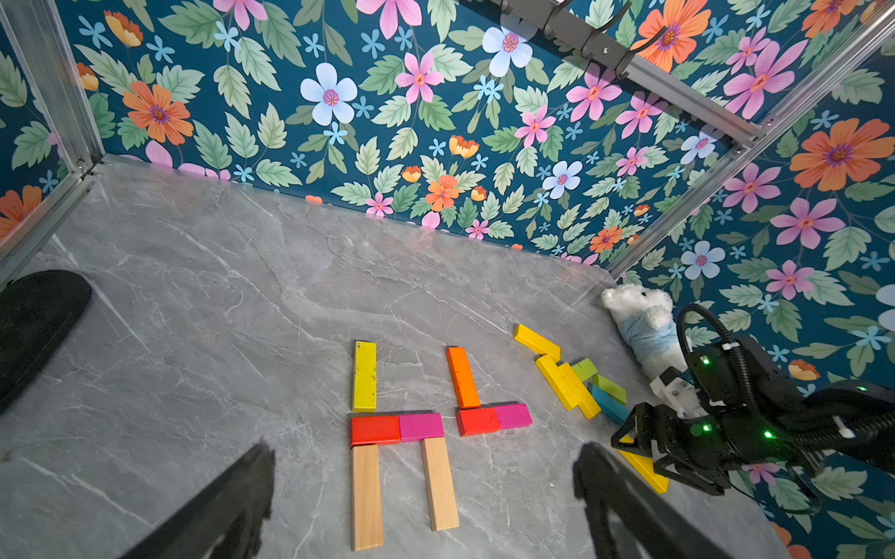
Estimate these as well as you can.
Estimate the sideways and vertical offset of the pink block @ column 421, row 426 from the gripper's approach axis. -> 1.5 centimetres to the left / 25.2 centimetres down
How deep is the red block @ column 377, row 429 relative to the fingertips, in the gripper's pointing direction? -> 20.1 centimetres
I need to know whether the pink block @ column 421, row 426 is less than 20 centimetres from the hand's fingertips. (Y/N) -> N
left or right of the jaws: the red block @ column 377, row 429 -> Left
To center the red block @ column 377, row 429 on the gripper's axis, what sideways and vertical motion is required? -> 6.7 centimetres to the left / 23.4 centimetres down
